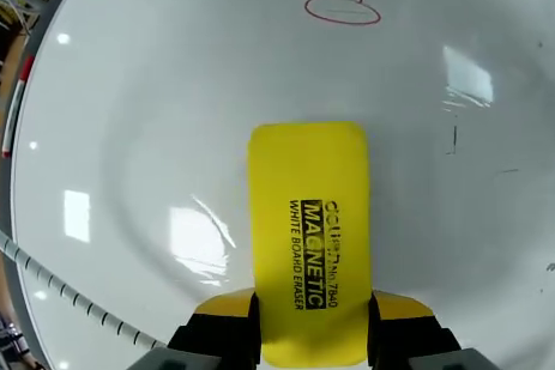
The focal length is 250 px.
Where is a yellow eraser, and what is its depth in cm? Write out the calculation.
Position in the image: (309, 169)
Edge pixels: (253, 246), (368, 243)
Apparent size = sqrt((368 - 253)**2 + (246 - 243)**2) = 115 px
True size ~ 4.3 cm
Distance from the camera = focal length * true size / apparent size = 250 * 4.3 / 115 = 9.3 cm
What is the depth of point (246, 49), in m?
0.132
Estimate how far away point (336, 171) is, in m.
0.092
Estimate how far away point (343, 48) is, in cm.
13.2
